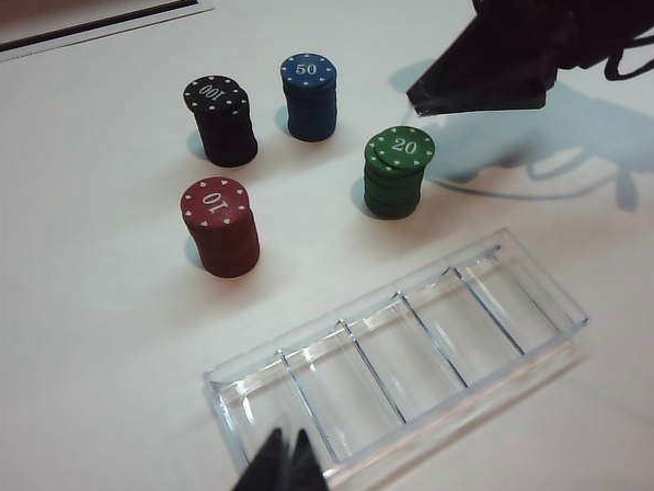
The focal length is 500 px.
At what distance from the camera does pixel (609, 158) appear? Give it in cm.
38.9 centimetres
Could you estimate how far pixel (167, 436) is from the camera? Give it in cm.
26.2 centimetres
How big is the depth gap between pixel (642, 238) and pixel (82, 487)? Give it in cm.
9.7 centimetres
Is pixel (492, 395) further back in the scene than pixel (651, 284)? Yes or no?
no
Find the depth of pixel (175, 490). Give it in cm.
24.7 centimetres
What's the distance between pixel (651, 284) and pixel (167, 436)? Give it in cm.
31.0 centimetres
